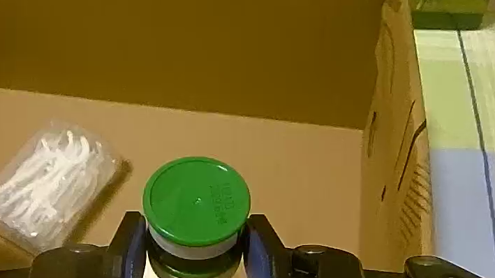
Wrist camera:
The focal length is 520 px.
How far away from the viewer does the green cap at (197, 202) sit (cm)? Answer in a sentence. In this image, the depth of the green cap at (197, 202) is roughly 12.7cm.
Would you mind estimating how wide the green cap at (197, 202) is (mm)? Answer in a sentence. In reality, the green cap at (197, 202) is 26mm wide.
